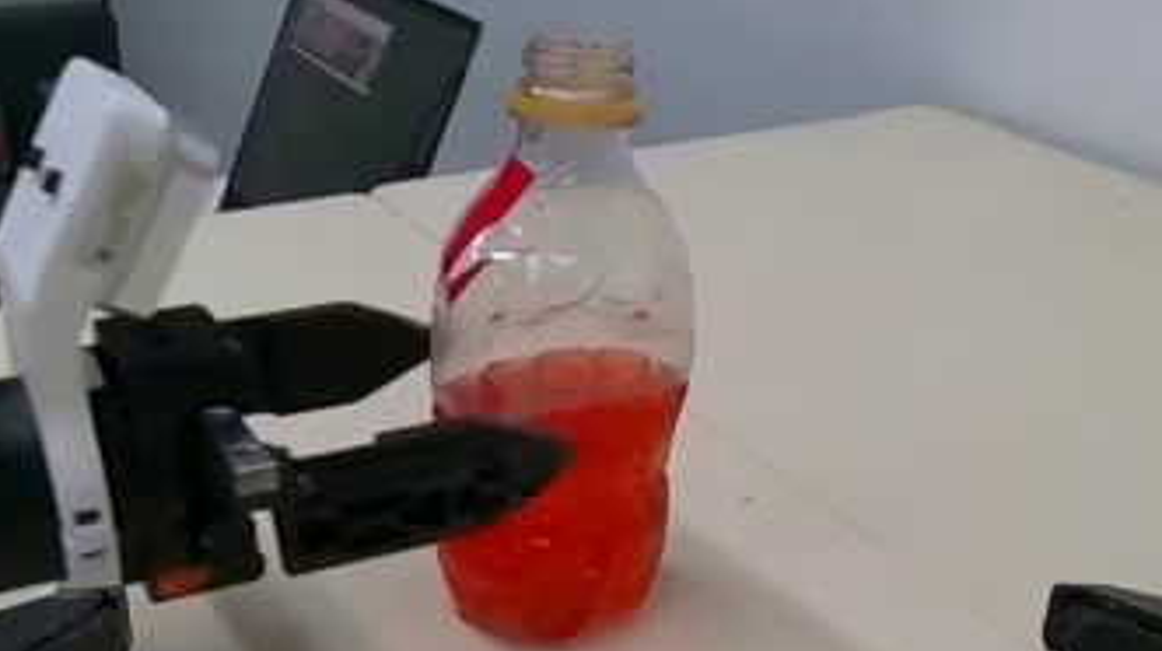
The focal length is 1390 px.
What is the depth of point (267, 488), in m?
0.282
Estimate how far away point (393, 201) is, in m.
0.713
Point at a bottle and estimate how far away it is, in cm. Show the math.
Location: (561, 288)
Opposite edges: (561, 36), (561, 642)
Size in the image = 642 - 36 = 606 px
True size ~ 15.1 cm
Distance from the camera = focal length * true size / size in the image = 1390 * 15.1 / 606 = 34.6 cm
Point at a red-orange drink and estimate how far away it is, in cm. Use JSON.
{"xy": [561, 568], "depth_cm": 35.5}
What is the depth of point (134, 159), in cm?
26.9
